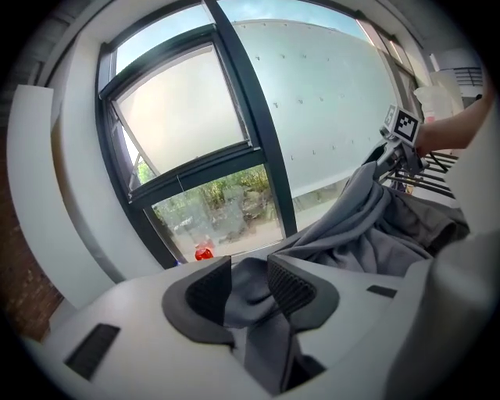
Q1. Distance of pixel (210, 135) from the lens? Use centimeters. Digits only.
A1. 66.4

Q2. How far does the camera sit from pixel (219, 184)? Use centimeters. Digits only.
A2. 68.8

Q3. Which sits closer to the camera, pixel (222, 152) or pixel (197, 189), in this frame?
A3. pixel (222, 152)

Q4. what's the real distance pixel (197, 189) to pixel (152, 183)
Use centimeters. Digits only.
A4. 25.7

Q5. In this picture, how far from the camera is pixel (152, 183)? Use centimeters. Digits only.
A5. 52.2

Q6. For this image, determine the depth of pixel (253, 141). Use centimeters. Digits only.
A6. 51.6

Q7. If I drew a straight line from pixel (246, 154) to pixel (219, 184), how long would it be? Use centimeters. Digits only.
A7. 25.8

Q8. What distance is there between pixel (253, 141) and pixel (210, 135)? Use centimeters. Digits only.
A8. 32.7

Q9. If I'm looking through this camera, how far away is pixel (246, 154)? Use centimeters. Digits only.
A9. 53.1

